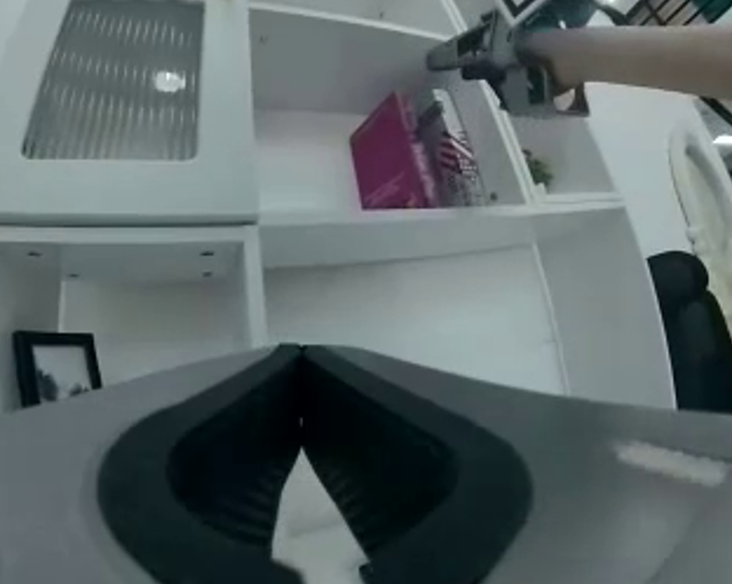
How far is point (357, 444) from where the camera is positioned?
0.320 ft

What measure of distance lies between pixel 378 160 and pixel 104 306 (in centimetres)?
50.7

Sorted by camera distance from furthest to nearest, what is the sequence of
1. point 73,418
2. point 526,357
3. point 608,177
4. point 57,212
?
point 526,357
point 608,177
point 57,212
point 73,418

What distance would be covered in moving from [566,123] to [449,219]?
484 mm

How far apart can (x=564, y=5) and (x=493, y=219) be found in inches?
10.95

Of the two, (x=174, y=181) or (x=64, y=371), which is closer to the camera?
(x=174, y=181)

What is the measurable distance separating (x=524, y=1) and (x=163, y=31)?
0.401 m

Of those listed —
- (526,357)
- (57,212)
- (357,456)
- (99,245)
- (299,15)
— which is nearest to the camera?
(357,456)

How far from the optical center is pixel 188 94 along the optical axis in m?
0.297

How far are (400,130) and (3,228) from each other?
21.58 inches

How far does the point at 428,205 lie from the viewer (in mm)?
520

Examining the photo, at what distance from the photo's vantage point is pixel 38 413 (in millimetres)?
62

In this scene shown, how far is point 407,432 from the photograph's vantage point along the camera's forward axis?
0.269ft

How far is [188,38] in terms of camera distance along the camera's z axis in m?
0.302

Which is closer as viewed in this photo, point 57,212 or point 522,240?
point 57,212

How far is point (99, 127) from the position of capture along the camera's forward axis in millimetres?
257

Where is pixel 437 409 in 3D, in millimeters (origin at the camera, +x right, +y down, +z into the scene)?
(16, 27, 85)

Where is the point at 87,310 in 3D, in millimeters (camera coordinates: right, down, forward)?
(-397, 53, 435)

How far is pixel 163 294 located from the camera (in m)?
0.487

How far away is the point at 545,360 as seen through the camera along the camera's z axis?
0.793 meters

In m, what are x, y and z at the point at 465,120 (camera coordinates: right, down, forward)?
(0.183, -0.284, 0.566)

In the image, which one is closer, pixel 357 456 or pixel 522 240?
pixel 357 456

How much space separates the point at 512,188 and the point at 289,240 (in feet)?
1.134
